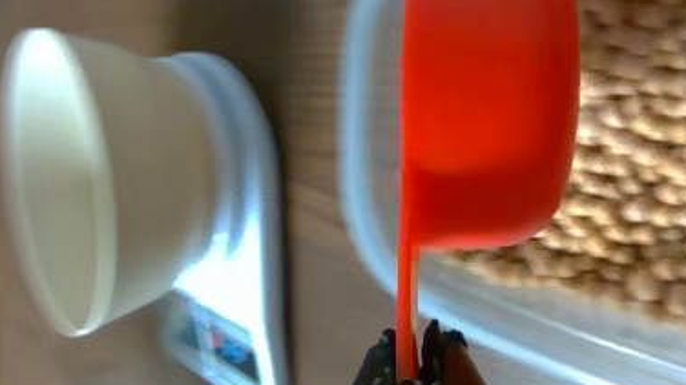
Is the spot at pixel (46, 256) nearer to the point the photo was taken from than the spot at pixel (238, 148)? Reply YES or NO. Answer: NO.
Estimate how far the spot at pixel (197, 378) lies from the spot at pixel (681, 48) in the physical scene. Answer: ~43.0cm.
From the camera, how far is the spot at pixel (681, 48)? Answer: ~12.9cm.
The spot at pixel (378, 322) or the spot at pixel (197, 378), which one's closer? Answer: The spot at pixel (378, 322).
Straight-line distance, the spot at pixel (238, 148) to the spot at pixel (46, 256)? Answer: ~15.8cm.
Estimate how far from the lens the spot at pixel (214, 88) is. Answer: ~34.2cm.
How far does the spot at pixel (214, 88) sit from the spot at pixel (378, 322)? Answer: ~15.9cm.
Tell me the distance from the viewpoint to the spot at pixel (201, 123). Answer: ~32.4cm.
